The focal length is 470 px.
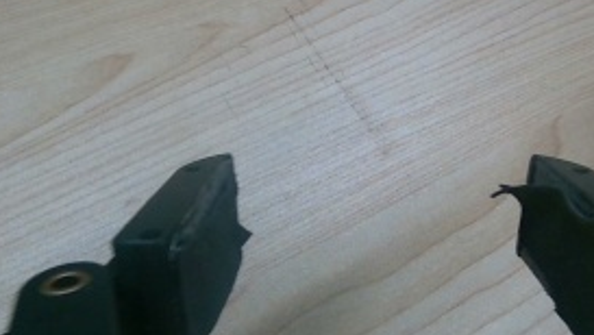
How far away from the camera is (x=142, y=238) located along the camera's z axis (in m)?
0.08

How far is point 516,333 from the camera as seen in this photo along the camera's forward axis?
0.14m

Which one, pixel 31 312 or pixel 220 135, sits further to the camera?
pixel 220 135

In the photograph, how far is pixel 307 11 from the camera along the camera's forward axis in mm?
194

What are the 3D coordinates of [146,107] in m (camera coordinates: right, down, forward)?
(-0.051, -0.020, 0.170)

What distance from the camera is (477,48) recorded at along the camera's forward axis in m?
0.19

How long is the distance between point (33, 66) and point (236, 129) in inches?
2.86

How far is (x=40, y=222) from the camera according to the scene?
149 millimetres

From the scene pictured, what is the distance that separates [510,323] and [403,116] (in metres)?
0.08

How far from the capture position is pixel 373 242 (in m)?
0.15

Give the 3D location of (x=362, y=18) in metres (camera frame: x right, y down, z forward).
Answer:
(0.027, -0.061, 0.195)

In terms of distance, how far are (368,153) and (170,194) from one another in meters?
0.09

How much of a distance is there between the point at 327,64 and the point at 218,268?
4.41 inches

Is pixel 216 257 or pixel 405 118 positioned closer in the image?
pixel 216 257

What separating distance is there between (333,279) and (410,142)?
58 millimetres

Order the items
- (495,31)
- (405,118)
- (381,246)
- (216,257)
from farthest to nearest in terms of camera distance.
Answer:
1. (495,31)
2. (405,118)
3. (381,246)
4. (216,257)

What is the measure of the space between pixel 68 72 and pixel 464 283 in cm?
15.3

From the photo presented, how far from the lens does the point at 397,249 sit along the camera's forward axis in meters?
0.15

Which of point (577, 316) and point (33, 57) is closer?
point (577, 316)

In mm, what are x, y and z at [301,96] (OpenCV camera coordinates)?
(2, -26, 176)

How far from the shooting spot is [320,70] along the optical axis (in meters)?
0.18

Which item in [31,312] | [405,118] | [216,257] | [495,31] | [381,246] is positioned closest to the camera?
[31,312]

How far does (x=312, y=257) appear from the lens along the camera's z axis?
14.9 centimetres
